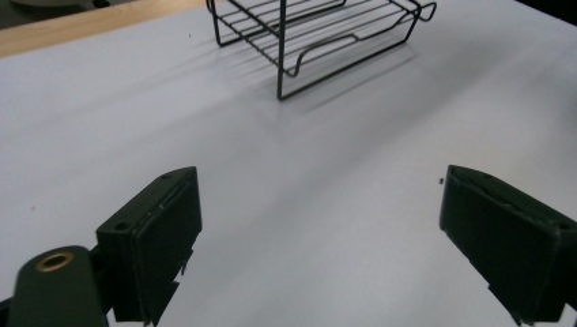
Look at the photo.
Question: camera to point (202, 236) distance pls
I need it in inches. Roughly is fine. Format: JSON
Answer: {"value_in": 8}

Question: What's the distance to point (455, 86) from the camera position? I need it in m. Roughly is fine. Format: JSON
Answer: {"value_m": 0.31}

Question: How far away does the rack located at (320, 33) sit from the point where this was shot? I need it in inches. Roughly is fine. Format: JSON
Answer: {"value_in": 14}

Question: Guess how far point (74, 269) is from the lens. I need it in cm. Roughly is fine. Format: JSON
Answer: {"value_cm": 6}

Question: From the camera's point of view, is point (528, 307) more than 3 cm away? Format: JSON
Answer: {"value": true}

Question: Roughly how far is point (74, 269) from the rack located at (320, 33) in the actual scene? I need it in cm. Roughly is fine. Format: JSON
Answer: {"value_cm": 36}

